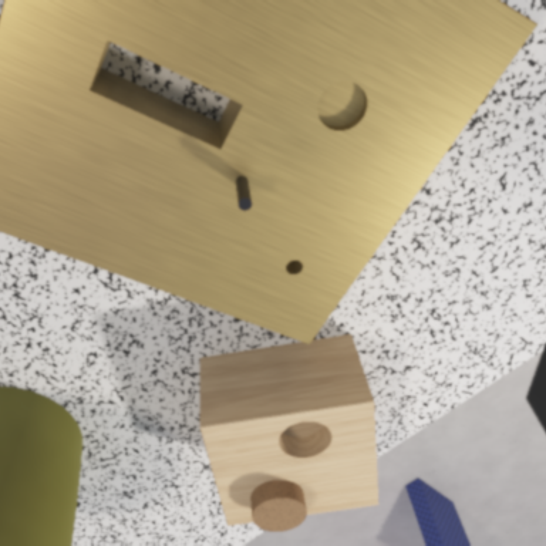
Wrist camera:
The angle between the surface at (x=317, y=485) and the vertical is 90 degrees.
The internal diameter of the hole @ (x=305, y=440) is 1 inch.
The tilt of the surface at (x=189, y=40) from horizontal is 0 degrees.
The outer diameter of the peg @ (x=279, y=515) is 1 inch.
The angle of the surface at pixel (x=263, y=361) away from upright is 0 degrees.
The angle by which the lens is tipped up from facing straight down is 34 degrees.
